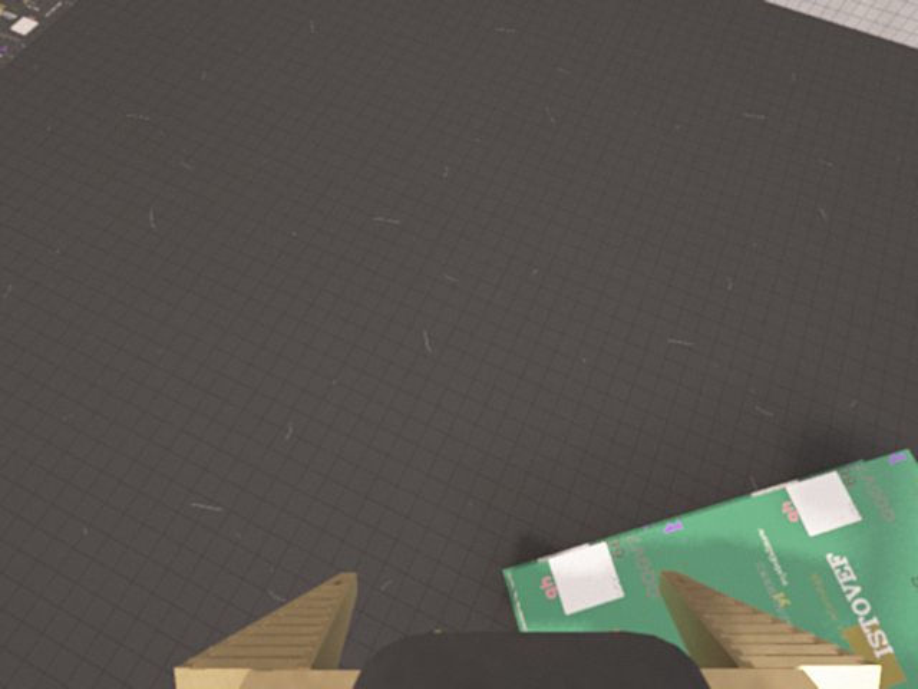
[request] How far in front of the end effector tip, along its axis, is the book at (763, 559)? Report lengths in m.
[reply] 0.072 m
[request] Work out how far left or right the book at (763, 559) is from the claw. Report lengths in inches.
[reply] Right by 4.6 in
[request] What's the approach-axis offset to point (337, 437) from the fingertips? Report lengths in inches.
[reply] 4.8 in
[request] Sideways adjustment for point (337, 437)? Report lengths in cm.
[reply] Left by 7.8 cm
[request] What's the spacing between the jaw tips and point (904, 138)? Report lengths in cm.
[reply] 40.9 cm
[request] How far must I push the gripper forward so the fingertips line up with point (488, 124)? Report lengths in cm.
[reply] 23.3 cm
